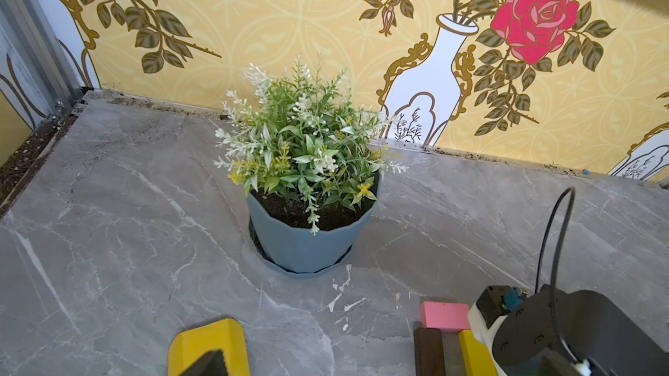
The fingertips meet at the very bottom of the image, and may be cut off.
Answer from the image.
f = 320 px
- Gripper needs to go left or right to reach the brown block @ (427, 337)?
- right
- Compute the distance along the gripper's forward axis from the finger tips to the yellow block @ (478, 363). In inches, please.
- 6.8 inches
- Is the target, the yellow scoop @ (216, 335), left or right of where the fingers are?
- left
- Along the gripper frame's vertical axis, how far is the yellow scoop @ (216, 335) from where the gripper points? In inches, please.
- 6.7 inches down
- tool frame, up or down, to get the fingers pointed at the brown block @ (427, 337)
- down
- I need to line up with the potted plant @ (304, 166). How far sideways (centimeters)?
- 5.8 centimeters to the left
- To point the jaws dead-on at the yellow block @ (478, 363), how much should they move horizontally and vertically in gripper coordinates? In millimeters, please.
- 116 millimeters to the right and 236 millimeters down
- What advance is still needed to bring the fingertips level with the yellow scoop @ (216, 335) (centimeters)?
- 15.2 centimeters
